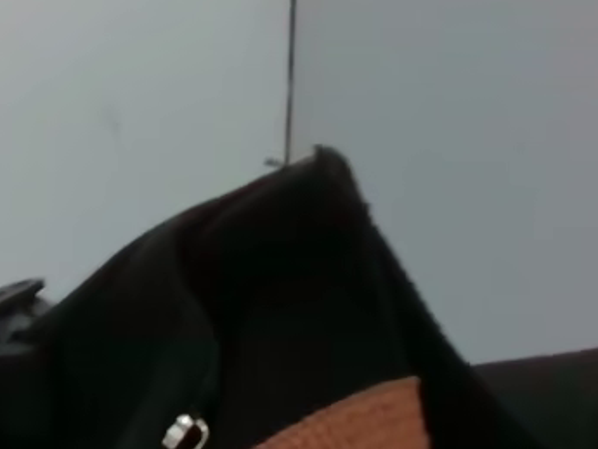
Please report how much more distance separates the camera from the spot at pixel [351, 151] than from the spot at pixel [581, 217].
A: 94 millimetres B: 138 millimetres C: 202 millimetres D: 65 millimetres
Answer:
C
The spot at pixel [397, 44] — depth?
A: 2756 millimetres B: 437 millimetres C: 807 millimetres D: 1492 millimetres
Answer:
C
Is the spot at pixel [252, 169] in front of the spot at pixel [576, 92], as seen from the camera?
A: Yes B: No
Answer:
B
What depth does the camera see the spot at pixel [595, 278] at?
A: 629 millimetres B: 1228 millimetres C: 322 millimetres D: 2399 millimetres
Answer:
A
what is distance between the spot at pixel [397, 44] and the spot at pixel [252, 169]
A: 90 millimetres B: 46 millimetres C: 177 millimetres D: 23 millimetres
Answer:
C
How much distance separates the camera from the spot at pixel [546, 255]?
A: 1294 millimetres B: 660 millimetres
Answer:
B
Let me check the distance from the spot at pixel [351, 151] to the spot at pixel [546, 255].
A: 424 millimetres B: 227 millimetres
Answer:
B
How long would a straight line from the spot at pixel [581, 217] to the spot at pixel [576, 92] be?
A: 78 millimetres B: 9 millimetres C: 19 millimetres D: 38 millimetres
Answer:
A
